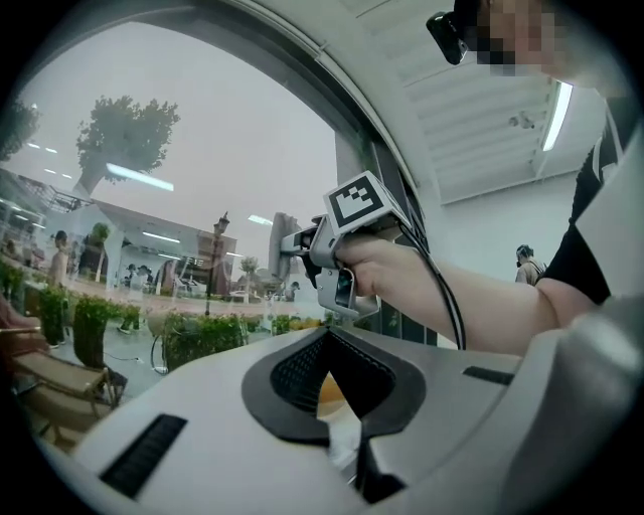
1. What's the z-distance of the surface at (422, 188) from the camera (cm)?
156.6 cm.
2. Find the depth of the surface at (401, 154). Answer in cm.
123.0 cm.
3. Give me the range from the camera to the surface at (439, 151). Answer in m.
1.364 m.
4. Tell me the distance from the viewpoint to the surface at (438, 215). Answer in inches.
56.4 in.
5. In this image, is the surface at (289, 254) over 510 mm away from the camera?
No.
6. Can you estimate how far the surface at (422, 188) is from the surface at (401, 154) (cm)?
57.2 cm.
